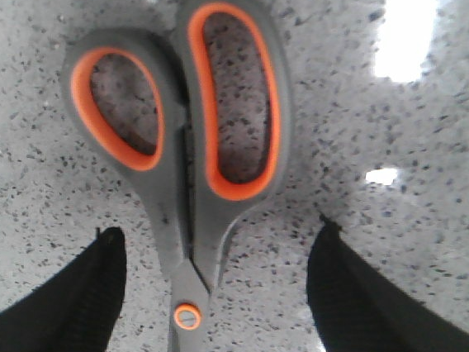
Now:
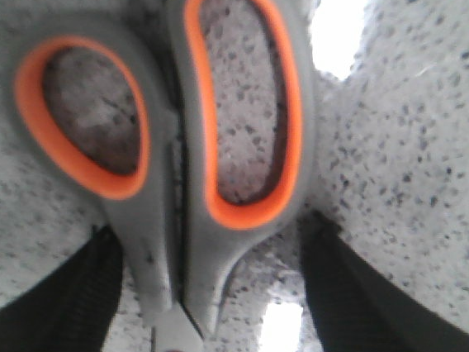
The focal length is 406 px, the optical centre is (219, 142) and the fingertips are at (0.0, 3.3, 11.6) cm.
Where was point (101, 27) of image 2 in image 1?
[131, 40]
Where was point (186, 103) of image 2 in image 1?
[191, 98]
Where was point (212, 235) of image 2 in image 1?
[212, 204]
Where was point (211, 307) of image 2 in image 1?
[214, 265]
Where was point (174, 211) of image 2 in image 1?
[186, 184]
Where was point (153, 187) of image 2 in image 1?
[167, 163]
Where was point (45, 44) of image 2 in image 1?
[92, 51]
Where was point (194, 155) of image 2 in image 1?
[197, 139]
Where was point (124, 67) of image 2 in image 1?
[146, 69]
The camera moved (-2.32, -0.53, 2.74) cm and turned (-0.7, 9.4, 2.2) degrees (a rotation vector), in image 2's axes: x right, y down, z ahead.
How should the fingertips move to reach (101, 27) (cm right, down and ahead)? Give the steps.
Same point in image 1: (131, 40)
Lens distortion: small
Without the rotation = (131, 40) rotated by (0.7, -9.4, -2.2) degrees = (53, 34)
Shift in x = 53 - 101 = -48 px
Pixels from centre = 53 - 219 = -166 px
Depth = (focal length × move right - pixels from centre × move ahead) / shift = (406 × (-2.32) - (-166) × 2.74) / (-48) = (-941.92 - (-454.84)) / (-48) = -487.08 / (-48) = 10.1 cm
Right of the camera = (x - centre x) × depth / focal length = (101 - 219) × 10.1 / 406 = -2.9 cm
Down from the camera = (y - centre y) × depth / focal length = (27 - 142) × 10.1 / 406 = -2.9 cm
Offset = (right, down, depth) - fingertips = (-2.9, -2.9, 10.1) - (0.0, 3.3, 11.6) = (-2.9, -6.2, -1.5) cm
Is that point where the fingertips would close? no
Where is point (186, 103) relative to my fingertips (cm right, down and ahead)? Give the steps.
Same point in image 1: (191, 98)
Lens distortion: small
Without the rotation = (191, 98) rotated by (0.7, -9.4, -2.2) degrees = (121, 94)
Shift in x = 121 - 186 = -65 px
Pixels from centre = 121 - 219 = -98 px
Depth = (focal length × move right - pixels from centre × move ahead) / shift = (406 × (-2.32) - (-98) × 2.74) / (-65) = (-941.92 - (-268.52)) / (-65) = -673.4 / (-65) = 10.4 cm
Right of the camera = (x - centre x) × depth / focal length = (186 - 219) × 10.4 / 406 = -0.8 cm
Down from the camera = (y - centre y) × depth / focal length = (103 - 142) × 10.4 / 406 = -1.0 cm
Offset = (right, down, depth) - fingertips = (-0.8, -1.0, 10.4) - (0.0, 3.3, 11.6) = (-0.8, -4.3, -1.2) cm
Is that point where the fingertips would close? no
